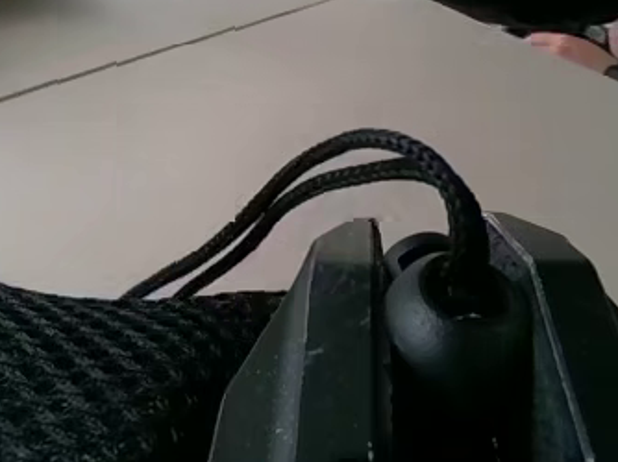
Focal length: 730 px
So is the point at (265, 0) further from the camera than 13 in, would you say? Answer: Yes.
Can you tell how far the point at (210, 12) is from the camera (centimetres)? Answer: 42.2
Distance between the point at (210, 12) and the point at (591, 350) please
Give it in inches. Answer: 15.4
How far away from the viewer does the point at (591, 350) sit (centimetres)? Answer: 6.5
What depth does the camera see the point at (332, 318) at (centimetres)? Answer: 7.0
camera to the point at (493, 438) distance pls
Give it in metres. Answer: 0.072
